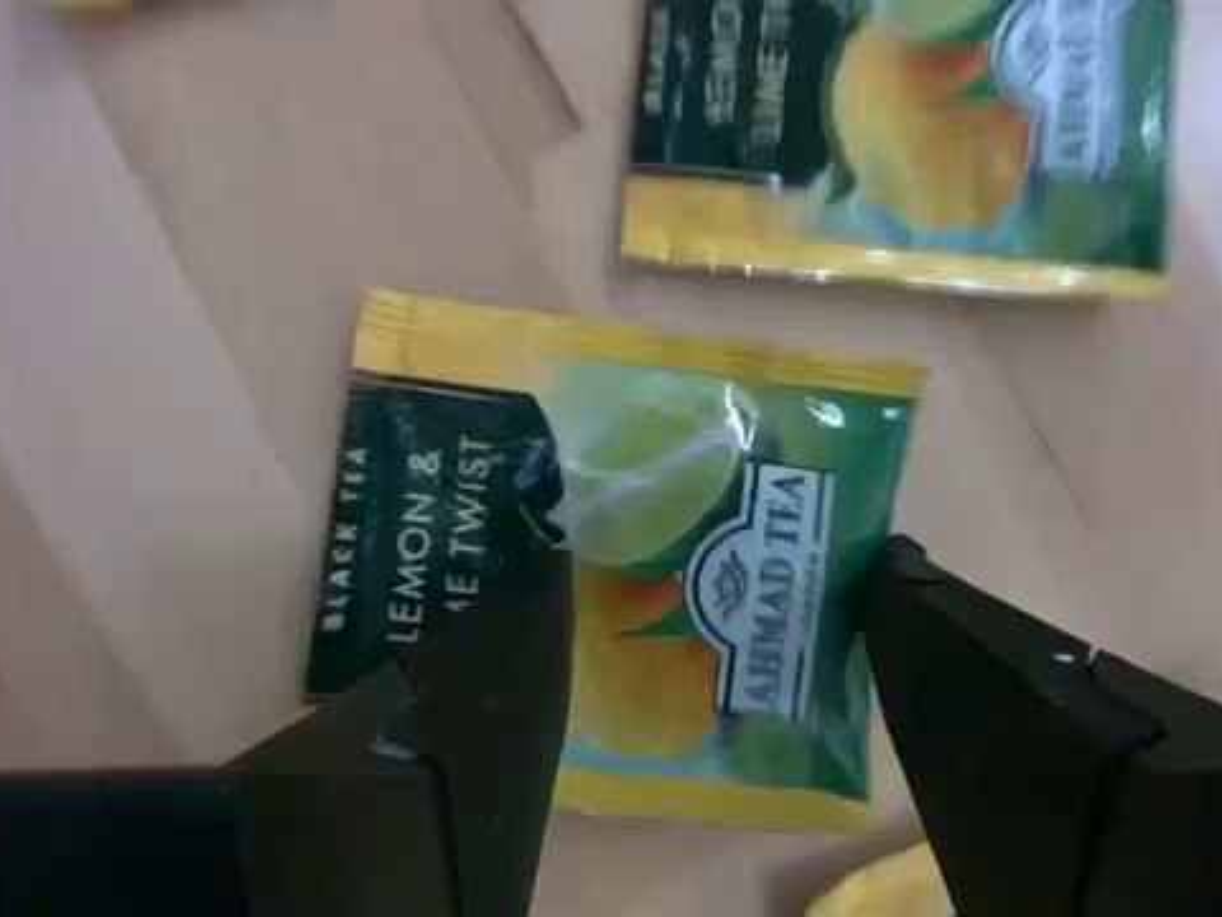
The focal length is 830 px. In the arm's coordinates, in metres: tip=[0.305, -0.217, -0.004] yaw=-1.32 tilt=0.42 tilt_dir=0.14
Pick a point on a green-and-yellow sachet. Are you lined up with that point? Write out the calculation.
Green-and-yellow sachet: pixel (612, 592)
Going straight down, the gripper lands at: (738, 593)
Gap right in the image ~ -0.016 m
Gap up in the image ~ 0.000 m
Image right, in the arm's axes = (cos(yaw), sin(yaw)) = (cos(-1.32), sin(-1.32)) = (0.248, -0.969)
Image up, in the arm's axes = (-sin(yaw), cos(yaw)) = (0.969, 0.248)
Move = gap right * image right + gap up * image up = -0.016 * (0.248, -0.969) + 0.000 * (0.969, 0.248) = (-0.004, 0.016) m
Goal = tip + move = (0.305, -0.217) + (-0.004, 0.016) = (0.301, -0.201) m
Distance to move = sqrt((-0.004)**2 + 0.016**2) = 0.016 m
Lined up (within 0.02 m)? 0.016 < 0.02, so yes
